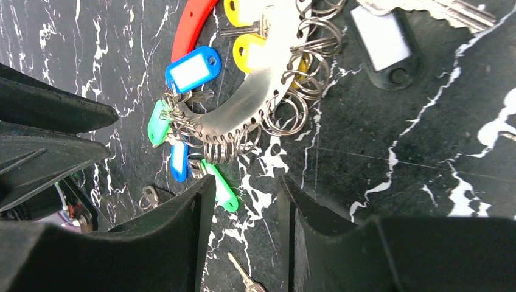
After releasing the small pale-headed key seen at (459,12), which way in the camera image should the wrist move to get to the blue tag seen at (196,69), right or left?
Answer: left
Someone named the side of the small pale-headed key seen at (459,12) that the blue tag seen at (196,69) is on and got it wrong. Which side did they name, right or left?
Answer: right
